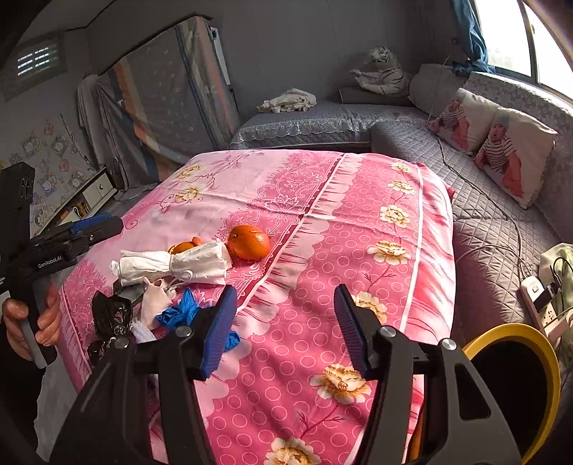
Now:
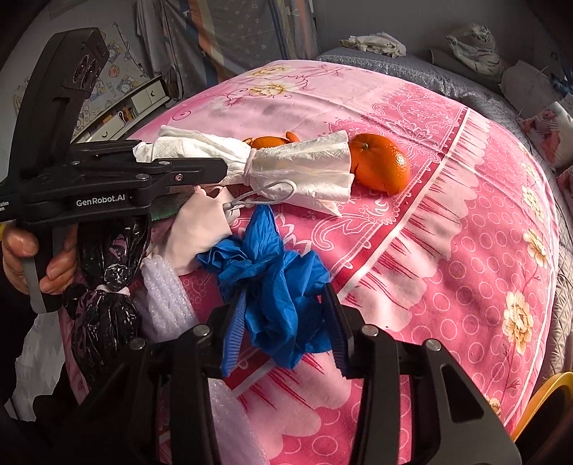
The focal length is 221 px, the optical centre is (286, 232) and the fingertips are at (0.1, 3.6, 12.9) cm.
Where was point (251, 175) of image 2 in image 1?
[173, 271]
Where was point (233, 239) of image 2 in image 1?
[173, 306]
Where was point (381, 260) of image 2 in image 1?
[251, 300]
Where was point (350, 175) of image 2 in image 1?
[223, 259]
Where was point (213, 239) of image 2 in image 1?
[163, 306]
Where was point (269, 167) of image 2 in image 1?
[180, 266]
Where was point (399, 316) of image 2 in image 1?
[262, 327]
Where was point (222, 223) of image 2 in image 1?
[165, 298]
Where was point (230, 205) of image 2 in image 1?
[167, 288]
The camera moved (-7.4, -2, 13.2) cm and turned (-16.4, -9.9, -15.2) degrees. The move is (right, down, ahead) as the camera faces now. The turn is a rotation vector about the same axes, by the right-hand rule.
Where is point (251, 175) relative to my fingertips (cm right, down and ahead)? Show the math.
Match in image 1: (173, 271)
Lens distortion: too large to triangulate
Depth by eye ≈ 15.2 cm
Right of the camera = (x − centre x) × depth ÷ focal length = (251 − 286) × 15.2 ÷ 221 = -2.4 cm
Down from the camera = (y − centre y) × depth ÷ focal length = (175 − 232) × 15.2 ÷ 221 = -3.9 cm
From the fingertips = (right, down, depth) − fingertips = (-2.4, -3.9, 15.2) − (0.1, 3.6, 12.9) = (-2.5, -7.5, 2.3) cm
Would the fingertips close on that exact spot? no
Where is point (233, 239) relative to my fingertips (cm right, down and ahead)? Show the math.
Match in image 1: (173, 306)
Lens distortion: too large to triangulate
Depth by eye ≈ 14.8 cm
Right of the camera = (x − centre x) × depth ÷ focal length = (233 − 286) × 14.8 ÷ 221 = -3.5 cm
Down from the camera = (y − centre y) × depth ÷ focal length = (239 − 232) × 14.8 ÷ 221 = 0.5 cm
From the fingertips = (right, down, depth) − fingertips = (-3.5, 0.5, 14.8) − (0.1, 3.6, 12.9) = (-3.6, -3.1, 1.9) cm
Would the fingertips close on that exact spot? no
